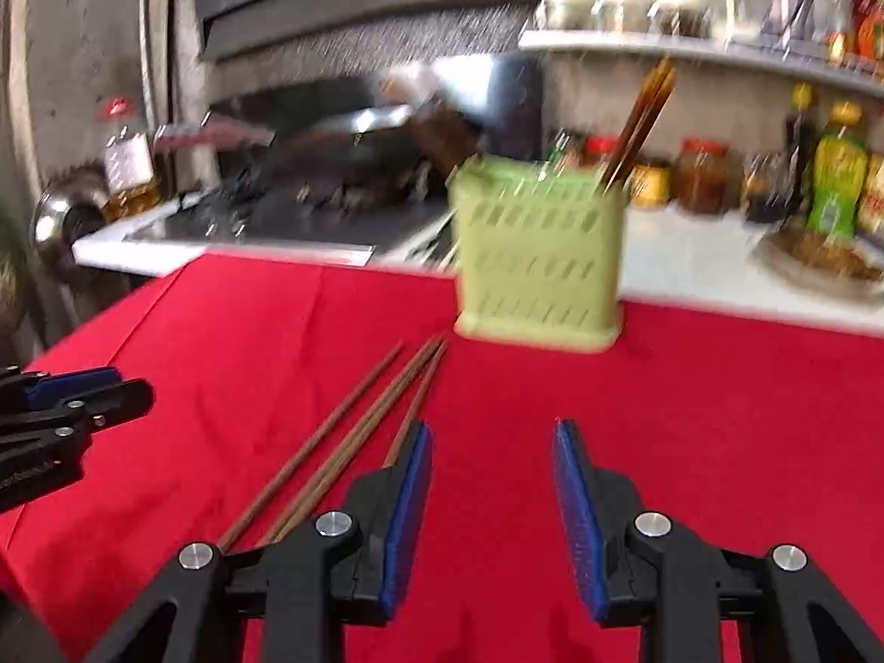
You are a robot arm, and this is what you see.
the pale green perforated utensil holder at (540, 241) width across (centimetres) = 13
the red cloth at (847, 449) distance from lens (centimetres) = 25
